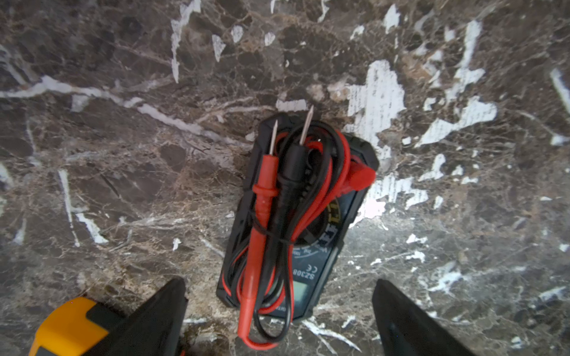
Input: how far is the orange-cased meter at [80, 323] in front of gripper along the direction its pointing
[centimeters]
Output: 2.1
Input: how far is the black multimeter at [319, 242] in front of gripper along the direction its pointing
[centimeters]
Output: 2.3
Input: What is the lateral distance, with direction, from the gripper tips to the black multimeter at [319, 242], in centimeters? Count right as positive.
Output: 2.3
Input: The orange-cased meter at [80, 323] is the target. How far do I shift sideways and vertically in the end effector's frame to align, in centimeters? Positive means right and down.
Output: -14.3, 6.5
